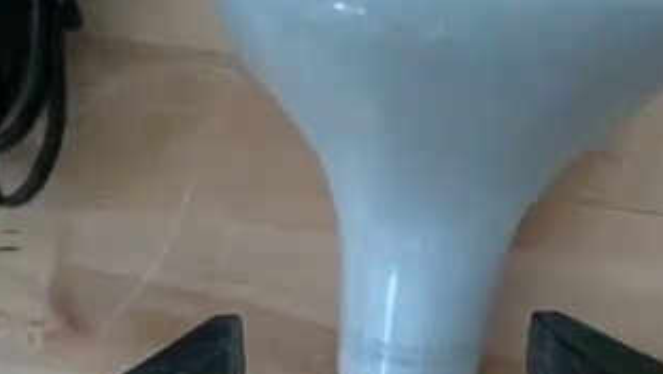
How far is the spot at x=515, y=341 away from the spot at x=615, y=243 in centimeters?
About 3.4cm apart.

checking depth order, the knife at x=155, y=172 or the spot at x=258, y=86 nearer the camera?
This image doesn't seem to have a knife in it.

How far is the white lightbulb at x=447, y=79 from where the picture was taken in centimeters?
10.7cm or so.

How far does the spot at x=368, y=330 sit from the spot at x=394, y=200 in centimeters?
3.2cm

